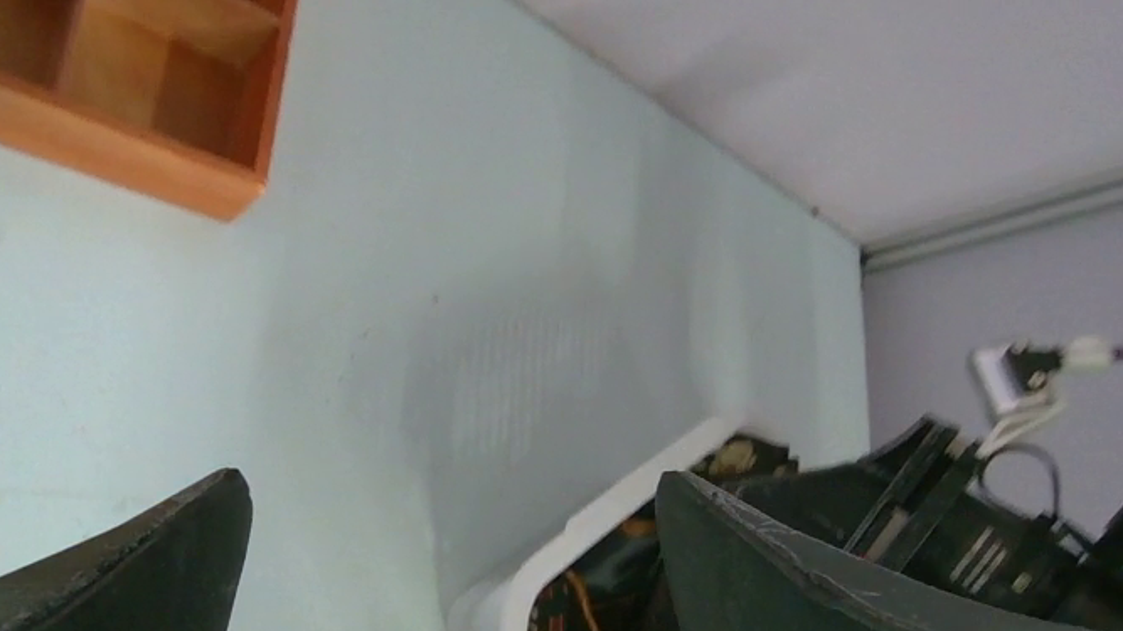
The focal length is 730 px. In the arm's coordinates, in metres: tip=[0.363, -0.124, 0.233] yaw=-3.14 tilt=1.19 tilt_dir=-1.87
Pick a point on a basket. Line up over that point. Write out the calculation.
Basket: at (490, 615)
Spot straight below the gripper: (154, 521)
Gap right in the image ≈ 0.130 m
Gap up in the image ≈ -0.041 m
Image right, in the arm's axes = (cos(yaw), sin(yaw)) = (cos(-3.14), sin(-3.14)) = (-1.000, -0.002)
Image up, in the arm's axes = (-sin(yaw), cos(yaw)) = (0.002, -1.000)
Move = gap right · image right + gap up · image up = 0.130 · (-1.000, -0.002) + (-0.041) · (0.002, -1.000) = (-0.130, 0.041) m
New position = tip + move = (0.363, -0.124) + (-0.130, 0.041) = (0.233, -0.083) m
Distance to move = √((-0.130)² + 0.041²) = 0.136 m
Lined up before the move (within 0.02 m)? 0.136 ≥ 0.02, so no
